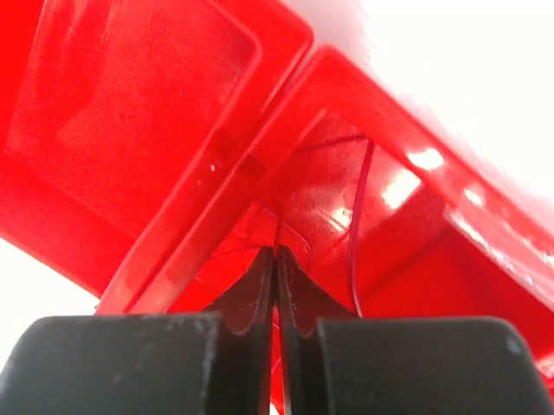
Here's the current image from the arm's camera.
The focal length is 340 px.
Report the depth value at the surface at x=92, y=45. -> 15.4 centimeters or so.
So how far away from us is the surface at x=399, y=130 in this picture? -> Looks like 7.8 centimeters.
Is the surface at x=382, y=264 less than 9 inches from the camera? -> yes
